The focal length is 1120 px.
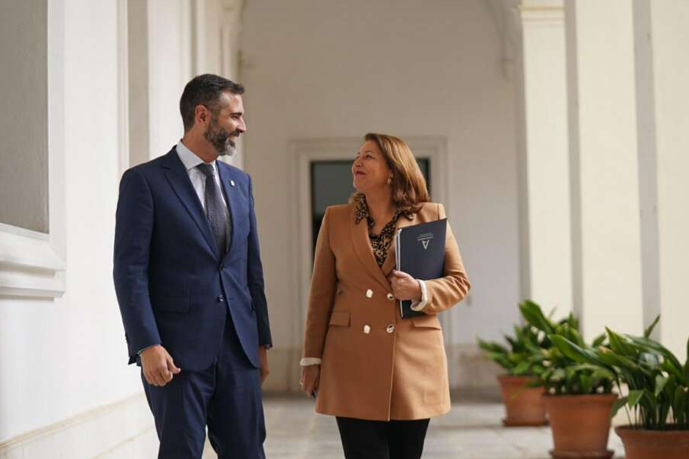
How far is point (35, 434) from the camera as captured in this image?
400cm

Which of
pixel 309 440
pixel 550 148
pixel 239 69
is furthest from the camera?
pixel 239 69

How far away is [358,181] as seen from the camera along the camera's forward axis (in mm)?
3772

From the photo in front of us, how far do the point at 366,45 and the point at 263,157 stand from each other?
206 centimetres

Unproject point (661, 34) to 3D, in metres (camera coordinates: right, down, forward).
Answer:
(1.83, -1.12, 6.47)

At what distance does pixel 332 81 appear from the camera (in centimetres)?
1506

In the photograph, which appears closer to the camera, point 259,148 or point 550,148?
point 550,148

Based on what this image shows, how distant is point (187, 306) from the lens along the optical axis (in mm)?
3462

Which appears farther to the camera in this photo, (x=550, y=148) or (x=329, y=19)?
(x=329, y=19)

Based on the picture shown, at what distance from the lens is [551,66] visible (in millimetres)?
11436

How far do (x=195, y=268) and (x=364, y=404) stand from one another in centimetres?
71

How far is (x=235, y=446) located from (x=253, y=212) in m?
0.80

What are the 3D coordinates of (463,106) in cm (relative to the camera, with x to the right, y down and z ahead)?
(160, -166, 1511)

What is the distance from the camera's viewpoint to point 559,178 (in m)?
11.4

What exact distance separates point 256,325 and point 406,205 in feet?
2.12

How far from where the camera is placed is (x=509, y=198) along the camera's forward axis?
594 inches

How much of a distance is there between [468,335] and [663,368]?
9762 millimetres

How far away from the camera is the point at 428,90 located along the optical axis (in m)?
15.1

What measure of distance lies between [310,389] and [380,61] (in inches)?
458

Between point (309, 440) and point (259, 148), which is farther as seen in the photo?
point (259, 148)

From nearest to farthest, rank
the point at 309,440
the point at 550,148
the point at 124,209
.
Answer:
the point at 124,209
the point at 309,440
the point at 550,148

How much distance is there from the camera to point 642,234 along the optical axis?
674 centimetres

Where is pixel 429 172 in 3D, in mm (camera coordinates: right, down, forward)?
(1144, -776, 15156)
